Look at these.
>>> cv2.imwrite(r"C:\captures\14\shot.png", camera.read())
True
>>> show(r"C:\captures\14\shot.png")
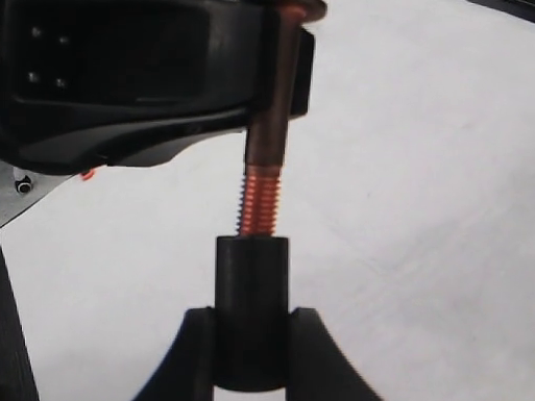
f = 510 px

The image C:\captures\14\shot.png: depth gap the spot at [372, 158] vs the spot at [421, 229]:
6.6 cm
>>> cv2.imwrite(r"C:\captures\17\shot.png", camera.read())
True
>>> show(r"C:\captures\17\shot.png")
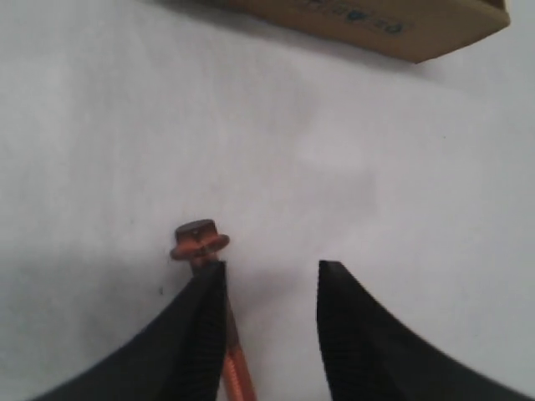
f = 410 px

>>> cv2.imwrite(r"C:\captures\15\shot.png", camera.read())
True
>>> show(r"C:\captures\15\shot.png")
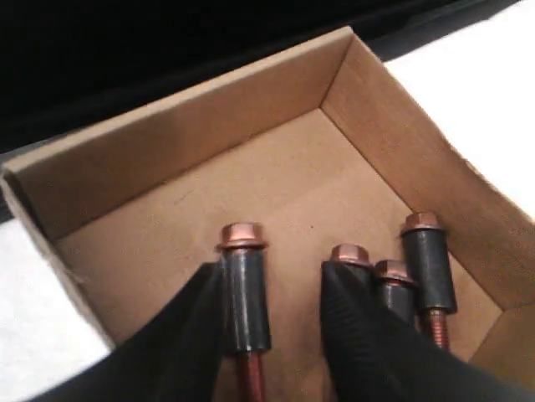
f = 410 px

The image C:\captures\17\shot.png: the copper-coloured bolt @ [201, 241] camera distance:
13.3 cm
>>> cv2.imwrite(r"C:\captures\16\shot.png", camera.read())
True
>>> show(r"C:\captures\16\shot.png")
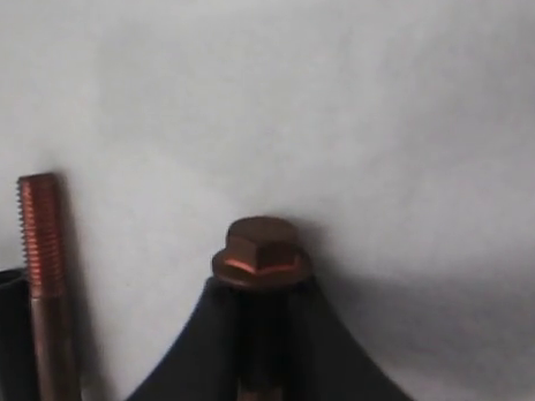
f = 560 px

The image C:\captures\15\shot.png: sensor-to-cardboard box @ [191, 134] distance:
15.3 cm
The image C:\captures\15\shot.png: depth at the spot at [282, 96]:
17.6 cm
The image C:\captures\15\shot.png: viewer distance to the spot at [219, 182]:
17.8 cm
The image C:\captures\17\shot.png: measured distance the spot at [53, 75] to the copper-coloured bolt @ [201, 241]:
6.9 cm
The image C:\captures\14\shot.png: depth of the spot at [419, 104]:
52.5 cm
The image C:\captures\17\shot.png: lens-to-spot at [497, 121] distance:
23.6 cm
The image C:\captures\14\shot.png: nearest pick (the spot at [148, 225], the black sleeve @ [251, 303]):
the black sleeve @ [251, 303]
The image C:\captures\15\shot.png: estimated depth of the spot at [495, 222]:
16.4 cm
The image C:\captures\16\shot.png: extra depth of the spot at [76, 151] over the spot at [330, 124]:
2.1 cm
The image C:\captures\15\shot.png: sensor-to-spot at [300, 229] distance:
17.8 cm
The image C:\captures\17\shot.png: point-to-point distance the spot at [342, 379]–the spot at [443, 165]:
15.1 cm
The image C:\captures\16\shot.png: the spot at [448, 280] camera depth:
10.5 cm
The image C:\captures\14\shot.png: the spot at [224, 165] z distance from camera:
57.4 cm
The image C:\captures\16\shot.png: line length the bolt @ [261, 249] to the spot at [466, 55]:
4.9 cm
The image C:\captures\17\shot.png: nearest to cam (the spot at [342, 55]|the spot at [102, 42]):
the spot at [102, 42]
